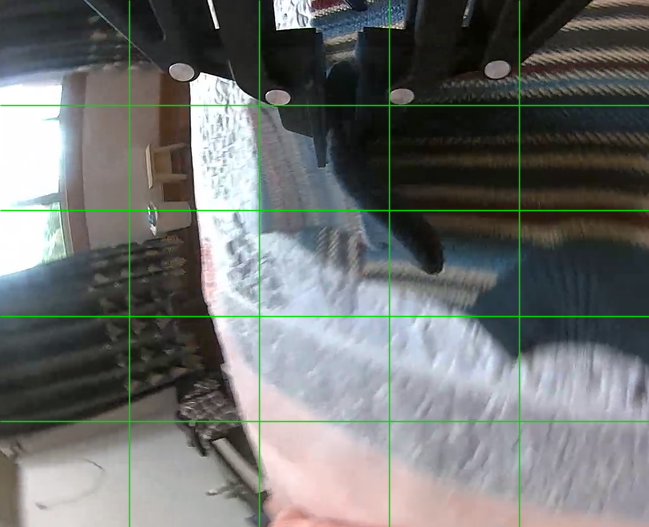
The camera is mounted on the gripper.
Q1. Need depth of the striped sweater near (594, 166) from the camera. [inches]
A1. About 4.9 inches

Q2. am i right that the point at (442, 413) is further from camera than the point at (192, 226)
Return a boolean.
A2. False

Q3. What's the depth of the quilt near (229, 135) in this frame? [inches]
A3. About 17.0 inches

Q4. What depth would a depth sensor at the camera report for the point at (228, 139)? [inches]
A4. About 17.2 inches

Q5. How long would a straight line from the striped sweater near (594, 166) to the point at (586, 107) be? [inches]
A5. About 1.4 inches

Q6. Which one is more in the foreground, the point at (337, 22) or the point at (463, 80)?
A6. The point at (463, 80)

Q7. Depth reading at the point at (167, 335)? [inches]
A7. About 76.4 inches

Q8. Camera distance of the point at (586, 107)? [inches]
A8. About 4.6 inches

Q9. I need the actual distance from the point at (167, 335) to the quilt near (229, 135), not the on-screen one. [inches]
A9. About 75.6 inches

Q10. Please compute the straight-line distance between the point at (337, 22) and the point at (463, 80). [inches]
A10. About 5.7 inches

